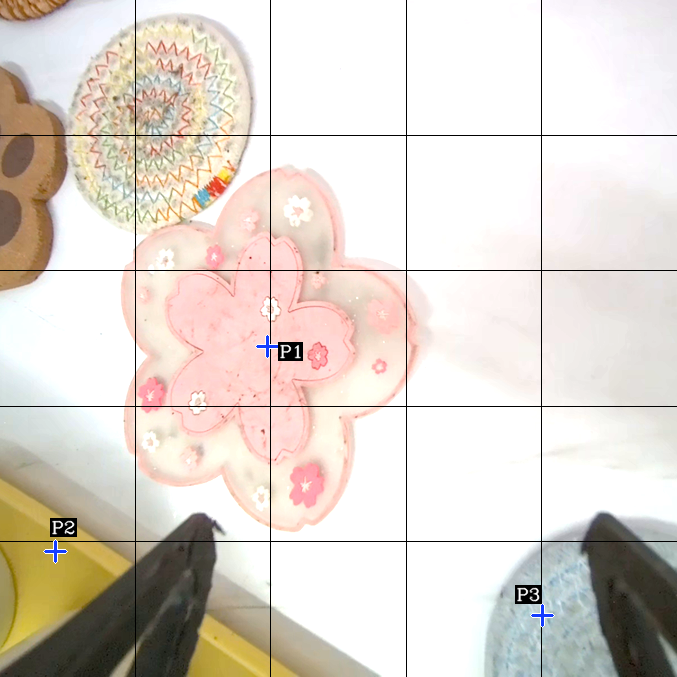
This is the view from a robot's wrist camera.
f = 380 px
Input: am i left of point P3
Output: Yes.
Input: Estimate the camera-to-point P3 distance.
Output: Approx. 15 cm.
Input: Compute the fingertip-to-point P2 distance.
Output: Approx. 21 cm.
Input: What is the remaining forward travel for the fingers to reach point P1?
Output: Approx. 10 cm.
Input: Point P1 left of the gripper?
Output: Yes.
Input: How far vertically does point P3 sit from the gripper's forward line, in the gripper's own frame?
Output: Down: 8 cm.
